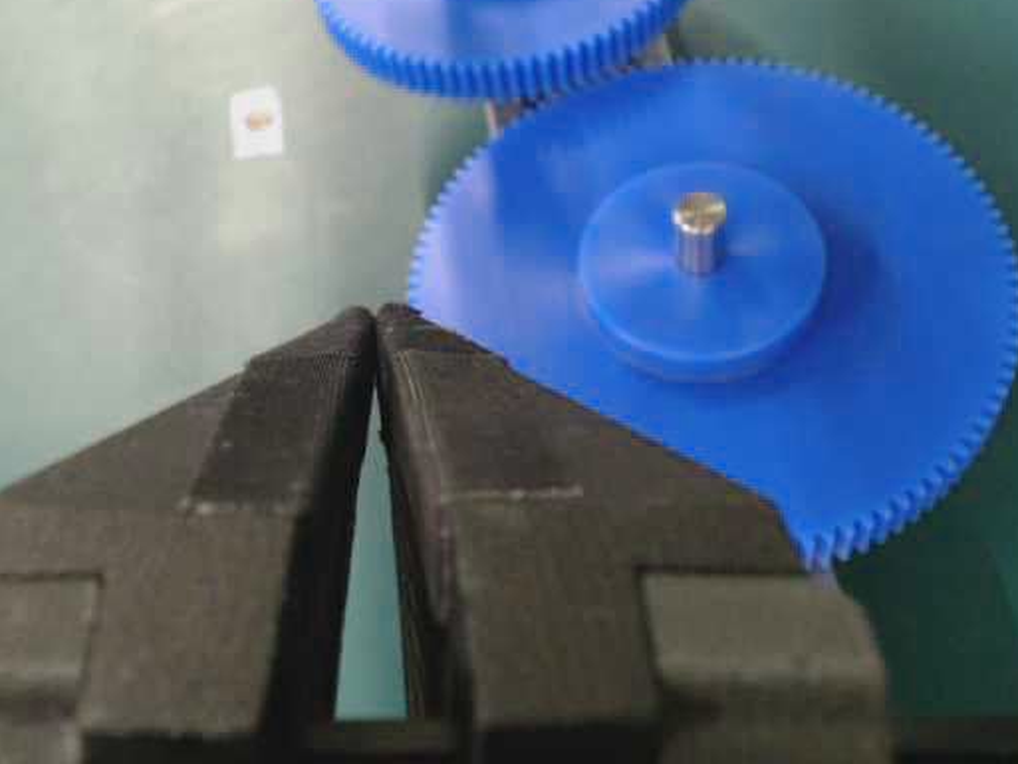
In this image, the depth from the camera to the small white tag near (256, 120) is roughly 43.3cm.
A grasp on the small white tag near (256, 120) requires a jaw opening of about 1.8cm.
